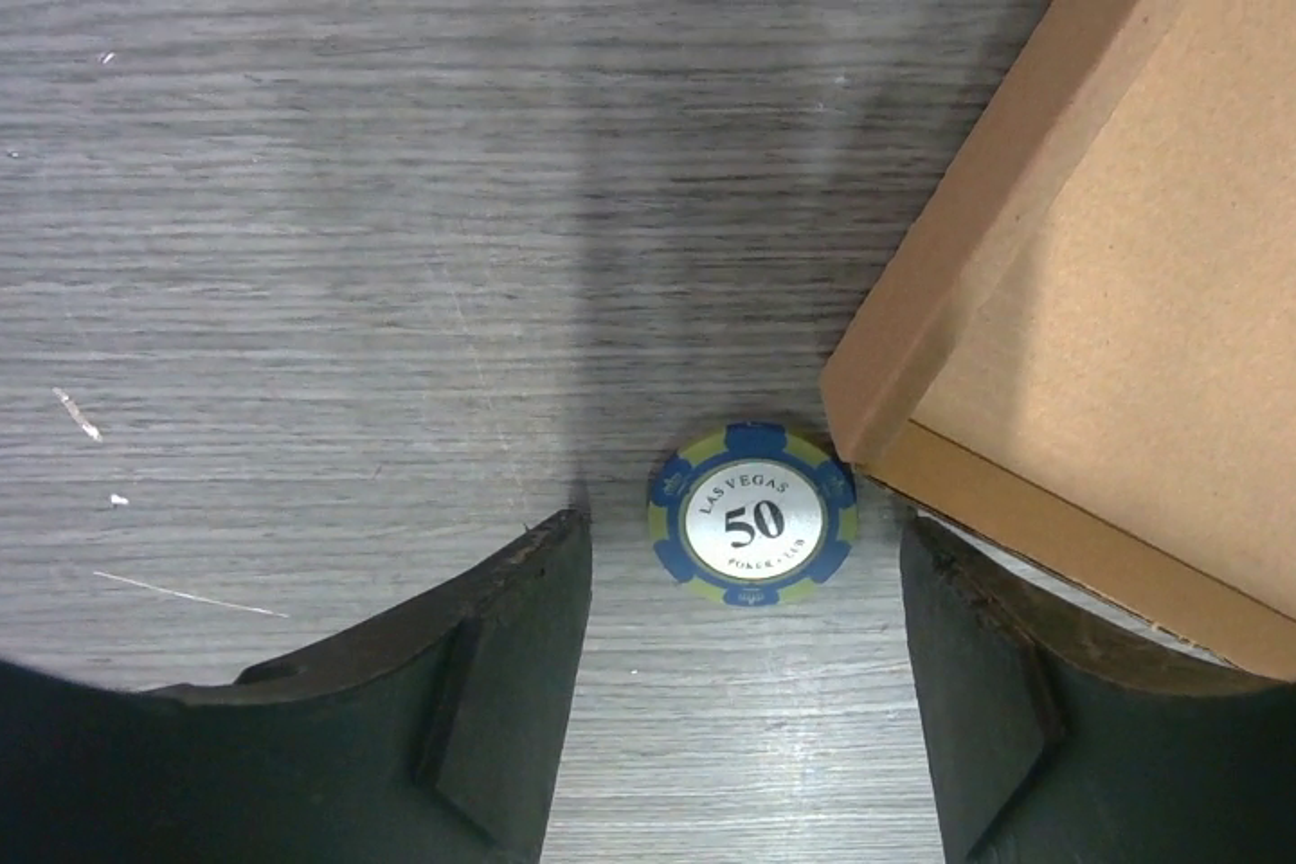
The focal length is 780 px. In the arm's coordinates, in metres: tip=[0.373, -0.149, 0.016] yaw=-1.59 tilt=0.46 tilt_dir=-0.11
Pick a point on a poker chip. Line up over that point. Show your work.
Poker chip: pixel (753, 494)
Where the gripper would land: (742, 530)
Gap right in the picture ≈ 0.002 m
Gap up in the picture ≈ 0.010 m
Picture right, in the arm's axes = (cos(yaw), sin(yaw)) = (cos(-1.59), sin(-1.59)) = (-0.019, -1.000)
Picture up, in the arm's axes = (-sin(yaw), cos(yaw)) = (1.000, -0.019)
Move = gap right × picture right + gap up × picture up = 0.002 × (-0.019, -1.000) + 0.010 × (1.000, -0.019) = (0.010, -0.002) m
New position = tip + move = (0.373, -0.149) + (0.010, -0.002) = (0.383, -0.151) m
Length of the move = √(0.010² + (-0.002)²) = 0.010 m
Lined up already (within 0.02 m)? 0.010 < 0.02, so yes
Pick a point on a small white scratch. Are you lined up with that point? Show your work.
Small white scratch: pixel (101, 575)
Where the gripper would land: (742, 530)
Gap right in the picture ≈ -0.128 m
Gap up in the picture ≈ -0.010 m
Picture right, in the arm's axes = (cos(yaw), sin(yaw)) = (cos(-1.59), sin(-1.59)) = (-0.019, -1.000)
Picture up, in the arm's axes = (-sin(yaw), cos(yaw)) = (1.000, -0.019)
Move = gap right × picture right + gap up × picture up = -0.128 × (-0.019, -1.000) + (-0.010) × (1.000, -0.019) = (-0.008, 0.128) m
New position = tip + move = (0.373, -0.149) + (-0.008, 0.128) = (0.365, -0.021) m
Length of the move = √((-0.008)² + 0.128²) = 0.128 m
Lined up (within 0.02 m)? 0.128 ≥ 0.02, so no
